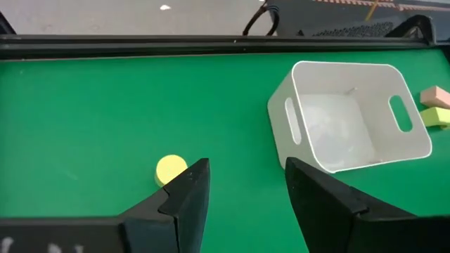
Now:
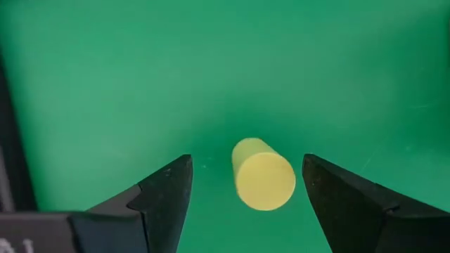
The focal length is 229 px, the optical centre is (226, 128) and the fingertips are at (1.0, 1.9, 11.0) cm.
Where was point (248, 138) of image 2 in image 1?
[168, 155]
